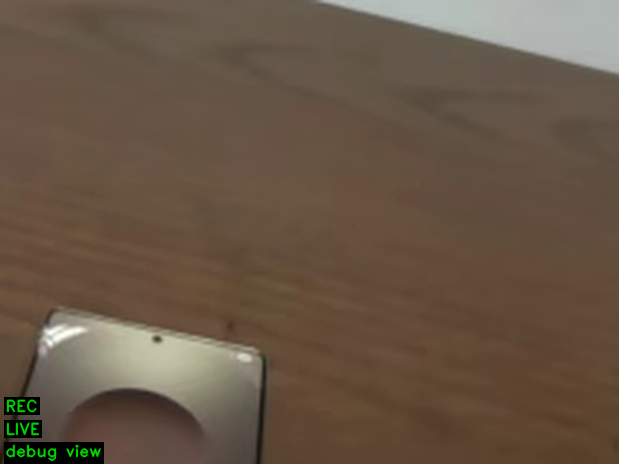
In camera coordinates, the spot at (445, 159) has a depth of 49.7 centimetres.
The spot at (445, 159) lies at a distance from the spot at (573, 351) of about 13.4 centimetres.
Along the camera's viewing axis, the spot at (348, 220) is 42.9 centimetres out.
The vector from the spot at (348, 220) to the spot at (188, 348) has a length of 12.8 centimetres.
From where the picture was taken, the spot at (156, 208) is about 39.4 centimetres away.
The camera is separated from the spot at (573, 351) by 40.2 centimetres.
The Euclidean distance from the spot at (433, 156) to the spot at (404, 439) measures 19.7 centimetres.
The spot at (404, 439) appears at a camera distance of 33.6 centimetres.
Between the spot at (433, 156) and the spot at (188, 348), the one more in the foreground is the spot at (188, 348).
